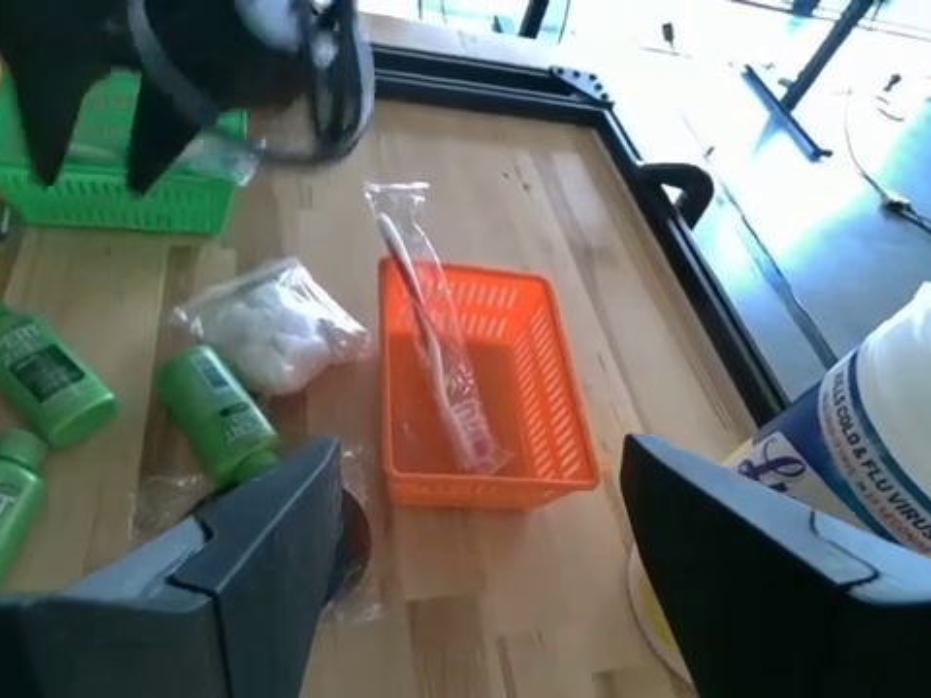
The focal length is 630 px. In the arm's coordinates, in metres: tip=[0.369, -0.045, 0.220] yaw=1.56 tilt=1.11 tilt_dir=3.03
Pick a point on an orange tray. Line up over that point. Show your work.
Orange tray: at (505, 301)
Going straight down, the gripper lands: below the image
Error right in the image ~ 0.075 m
Error up in the image ~ 0.242 m
Image right, in the arm's axes = (cos(yaw), sin(yaw)) = (cos(1.56), sin(1.56)) = (0.011, 1.000)
Image up, in the arm's axes = (-sin(yaw), cos(yaw)) = (-1.000, 0.011)
Move = error right * image right + error up * image up = 0.075 * (0.011, 1.000) + 0.242 * (-1.000, 0.011) = (-0.241, 0.078) m
Target = tip + move = (0.369, -0.045) + (-0.241, 0.078) = (0.128, 0.033) m
Distance to move = sqrt((-0.241)**2 + 0.078**2) = 0.253 m
Lined up before moving (within 0.02 m)? 0.253 >= 0.02, so no
